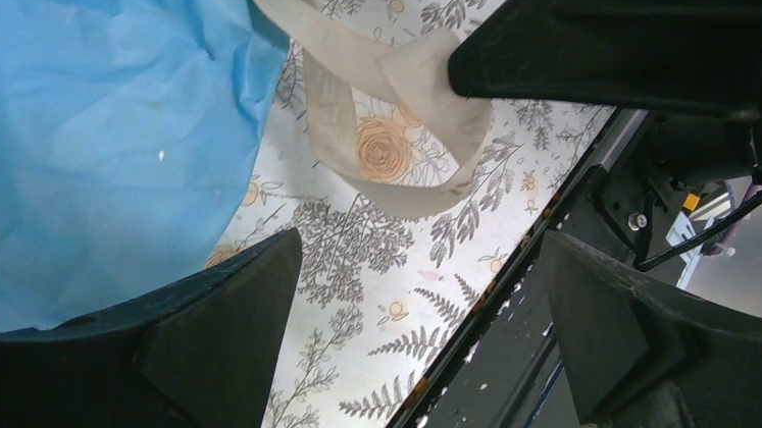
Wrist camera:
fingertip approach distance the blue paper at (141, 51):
6.2 centimetres
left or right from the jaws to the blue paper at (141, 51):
Left
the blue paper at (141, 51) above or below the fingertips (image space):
Above
